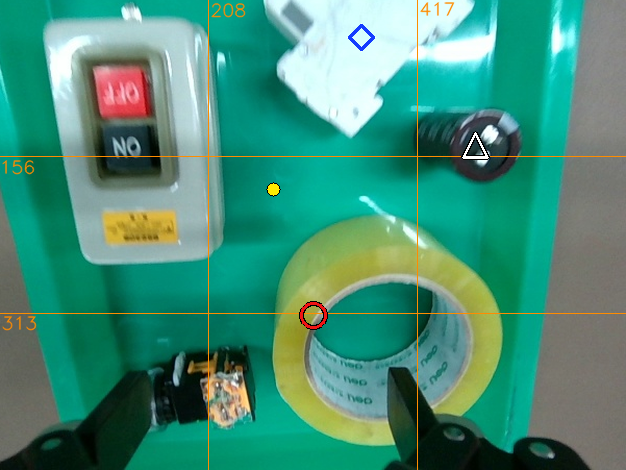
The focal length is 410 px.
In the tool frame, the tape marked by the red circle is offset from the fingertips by 1.9 centimetres right, 1.9 centimetres up and 2.3 centimetres forward.
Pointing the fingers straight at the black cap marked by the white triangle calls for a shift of 8.4 centimetres right and 9.4 centimetres up.
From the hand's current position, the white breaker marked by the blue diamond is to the right.
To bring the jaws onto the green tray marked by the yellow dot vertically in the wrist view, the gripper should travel 7.6 centimetres up.
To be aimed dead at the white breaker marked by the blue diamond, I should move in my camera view up.
